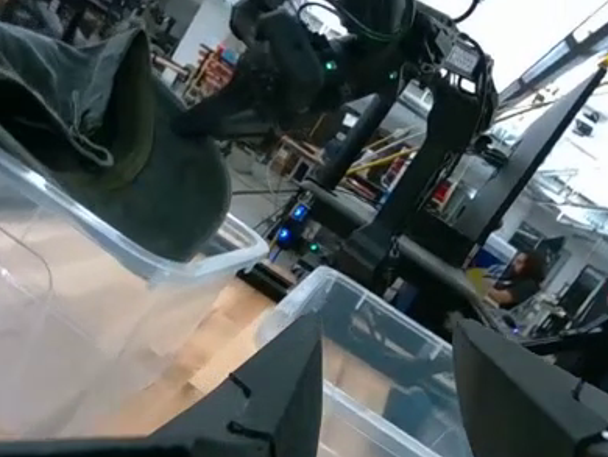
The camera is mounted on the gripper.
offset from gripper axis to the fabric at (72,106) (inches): 8.3 to the left, then 1.2 up
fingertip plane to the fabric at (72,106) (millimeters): 280
